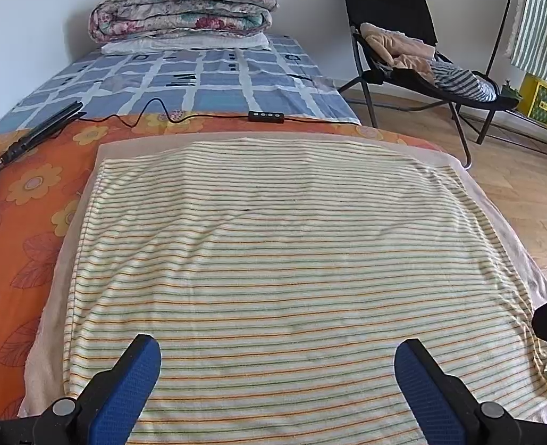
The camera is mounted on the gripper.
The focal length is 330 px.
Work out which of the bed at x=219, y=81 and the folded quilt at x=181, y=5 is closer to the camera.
bed

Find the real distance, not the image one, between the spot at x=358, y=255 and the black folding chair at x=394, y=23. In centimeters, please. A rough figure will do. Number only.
156

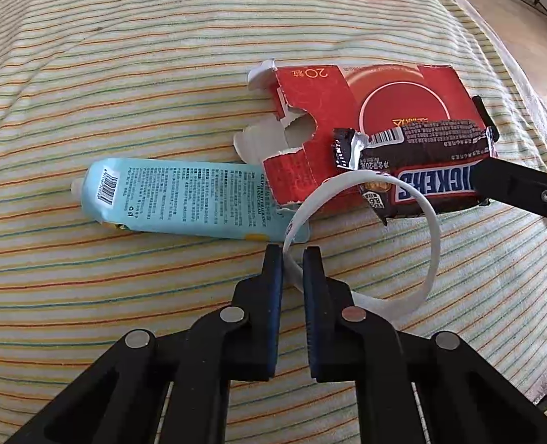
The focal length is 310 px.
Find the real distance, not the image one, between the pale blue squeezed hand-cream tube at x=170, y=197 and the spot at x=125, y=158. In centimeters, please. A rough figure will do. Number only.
3

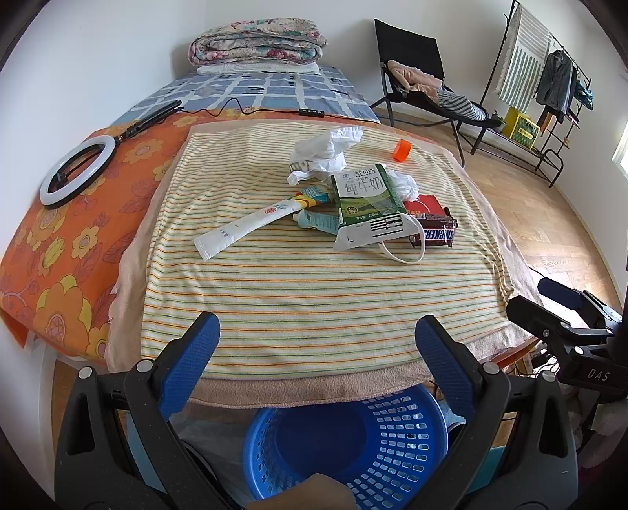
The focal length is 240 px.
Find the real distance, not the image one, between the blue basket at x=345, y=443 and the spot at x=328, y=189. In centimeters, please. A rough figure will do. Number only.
49

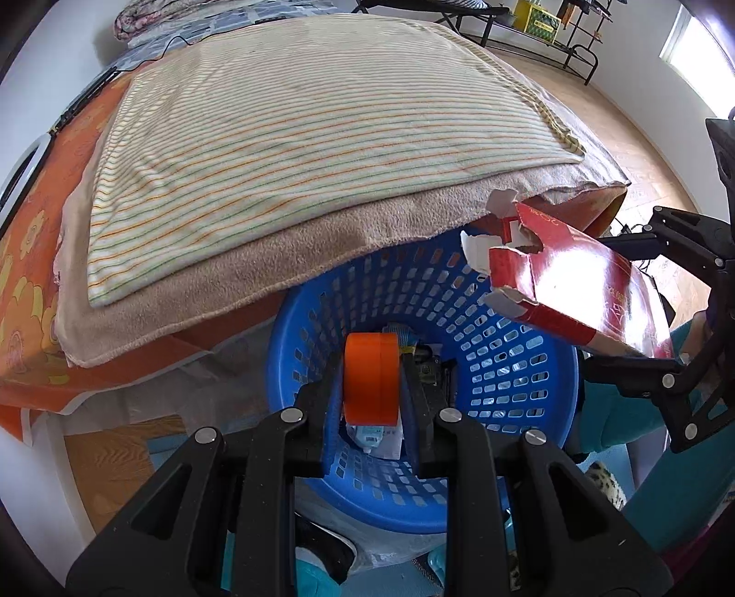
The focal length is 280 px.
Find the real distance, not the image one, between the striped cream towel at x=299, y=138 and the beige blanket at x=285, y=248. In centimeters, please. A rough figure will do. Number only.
9

